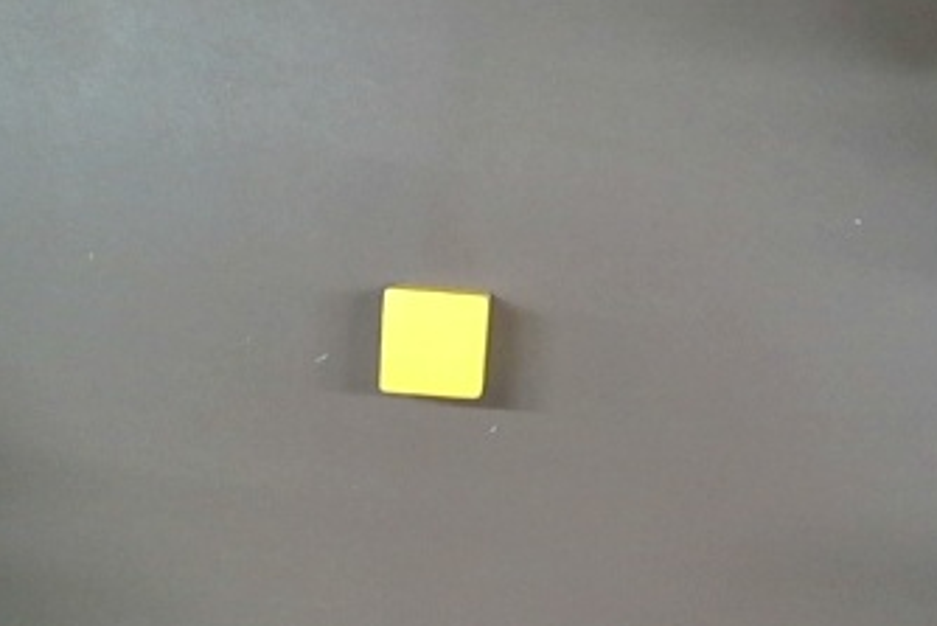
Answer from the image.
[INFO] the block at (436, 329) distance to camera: 51.8cm
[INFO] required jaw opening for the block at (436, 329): 4.9cm
